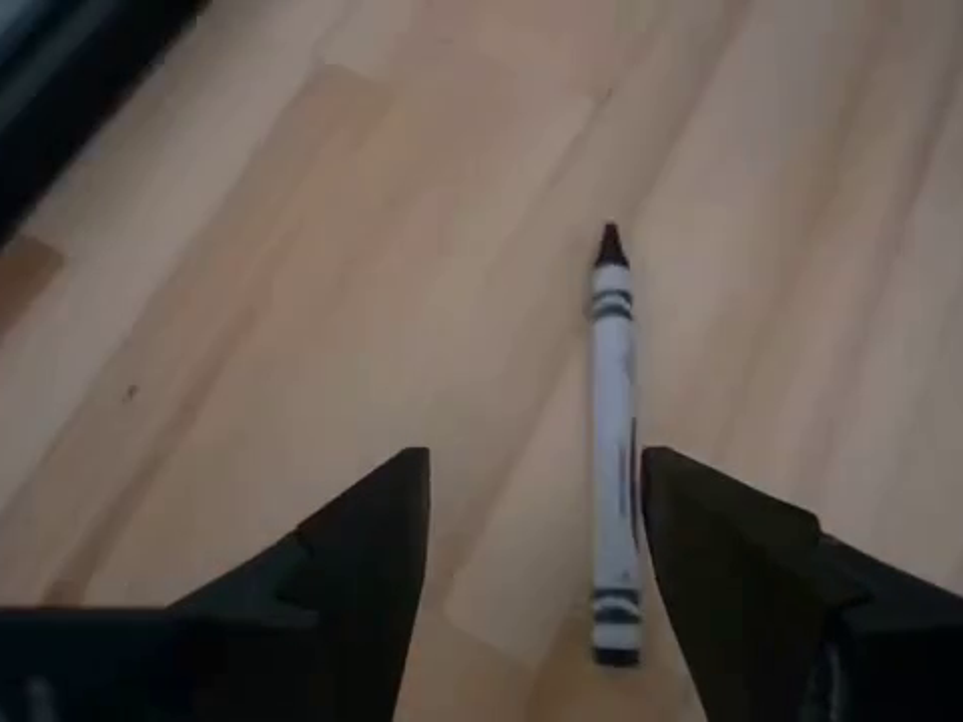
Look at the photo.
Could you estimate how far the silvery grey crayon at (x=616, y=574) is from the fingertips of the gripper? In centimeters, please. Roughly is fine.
Roughly 3 centimeters
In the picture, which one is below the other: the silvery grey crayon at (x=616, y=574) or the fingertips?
The silvery grey crayon at (x=616, y=574)
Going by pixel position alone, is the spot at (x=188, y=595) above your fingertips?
No
